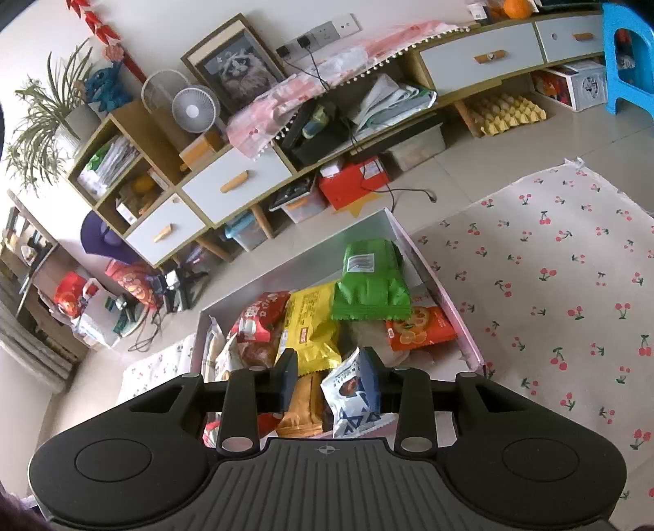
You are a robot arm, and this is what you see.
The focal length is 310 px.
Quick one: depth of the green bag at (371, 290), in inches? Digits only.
8.4
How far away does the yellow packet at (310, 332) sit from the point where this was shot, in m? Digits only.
0.236
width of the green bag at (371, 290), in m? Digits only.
0.045
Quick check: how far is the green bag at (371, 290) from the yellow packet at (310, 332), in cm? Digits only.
6.0
